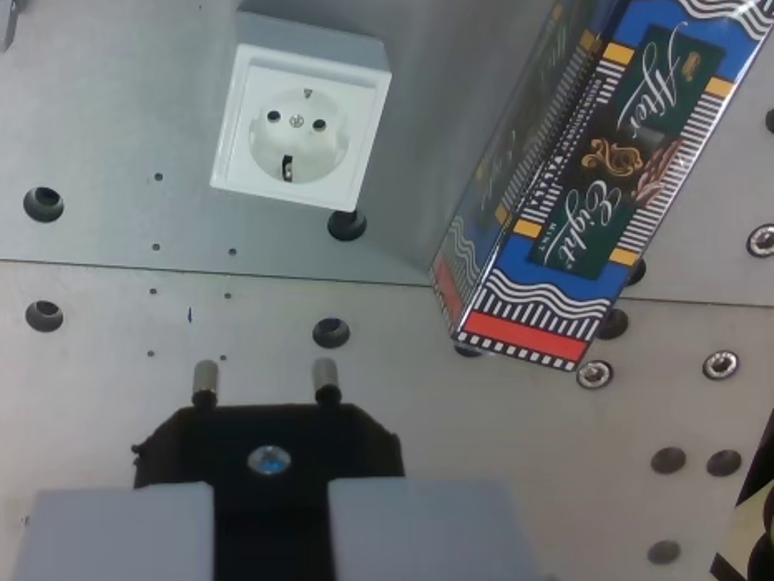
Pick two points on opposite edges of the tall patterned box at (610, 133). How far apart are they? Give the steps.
Actual span ~ 7.5 cm
Endpoints: (517, 89), (690, 171)
Span in the image = sqrt((690 - 517)**2 + (171 - 89)**2) = 191 px
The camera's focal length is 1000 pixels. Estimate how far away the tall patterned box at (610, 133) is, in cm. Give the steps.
Depth = focal length * actual span / span in the image = 1000 * 7.5 / 191 = 39.3 cm
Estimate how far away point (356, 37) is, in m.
0.418
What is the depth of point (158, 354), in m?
0.494
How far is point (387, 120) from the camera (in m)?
0.442
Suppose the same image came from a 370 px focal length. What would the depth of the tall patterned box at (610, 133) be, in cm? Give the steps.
Depth = focal length * actual span / span in the image = 370 * 7.5 / 191 = 14.5 cm
